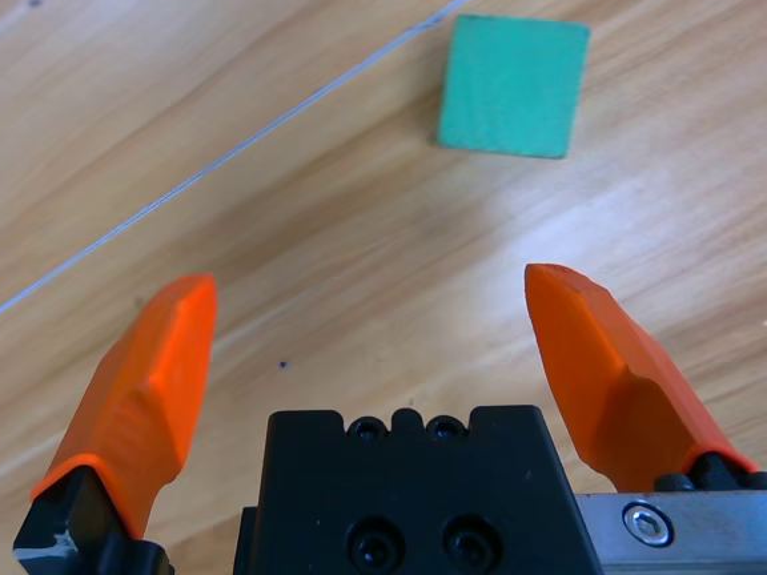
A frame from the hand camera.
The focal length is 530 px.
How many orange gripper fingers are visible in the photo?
There are two orange gripper fingers visible.
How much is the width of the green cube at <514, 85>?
Roughly 4.1 cm.
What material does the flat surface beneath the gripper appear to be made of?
Light-coloured wood
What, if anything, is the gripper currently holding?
Nothing
